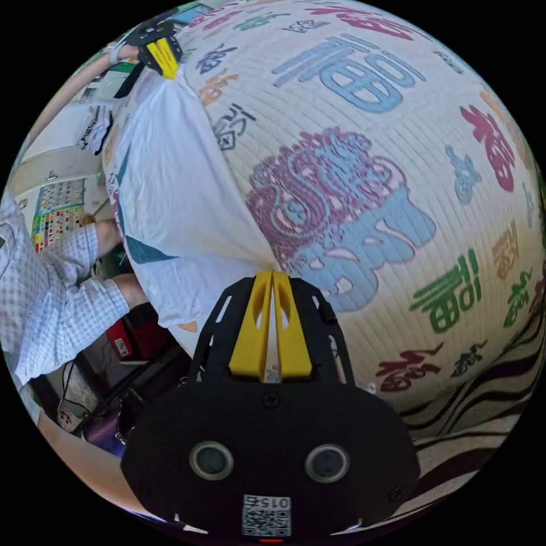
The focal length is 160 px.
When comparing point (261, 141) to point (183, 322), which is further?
point (183, 322)

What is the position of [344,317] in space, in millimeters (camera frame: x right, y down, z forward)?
(88, 49, 185)

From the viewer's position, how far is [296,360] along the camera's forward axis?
63mm

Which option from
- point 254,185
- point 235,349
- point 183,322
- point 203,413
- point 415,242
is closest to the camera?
point 203,413

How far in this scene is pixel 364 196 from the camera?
0.128 m

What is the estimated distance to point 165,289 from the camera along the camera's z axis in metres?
0.304

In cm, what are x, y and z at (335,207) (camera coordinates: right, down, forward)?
(6.1, -6.9, 14.2)

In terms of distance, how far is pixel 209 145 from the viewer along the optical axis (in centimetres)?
16.4

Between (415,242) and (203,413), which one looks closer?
(203,413)

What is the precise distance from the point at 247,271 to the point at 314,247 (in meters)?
0.096

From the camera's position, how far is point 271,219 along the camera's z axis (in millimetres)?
171

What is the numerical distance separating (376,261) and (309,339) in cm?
12.6

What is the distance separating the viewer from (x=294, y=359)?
6.4cm

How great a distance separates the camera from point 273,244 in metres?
0.182

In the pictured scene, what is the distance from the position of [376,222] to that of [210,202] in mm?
202

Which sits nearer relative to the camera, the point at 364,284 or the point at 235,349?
the point at 235,349

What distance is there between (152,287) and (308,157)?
1.331 feet

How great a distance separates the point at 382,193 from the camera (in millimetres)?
120

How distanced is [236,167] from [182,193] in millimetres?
107

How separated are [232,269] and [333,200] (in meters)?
0.155

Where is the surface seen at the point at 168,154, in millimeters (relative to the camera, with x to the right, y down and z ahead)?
(-185, -216, 193)

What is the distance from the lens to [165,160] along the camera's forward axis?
7.84 inches

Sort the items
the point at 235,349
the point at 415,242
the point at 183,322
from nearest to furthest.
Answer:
1. the point at 235,349
2. the point at 415,242
3. the point at 183,322
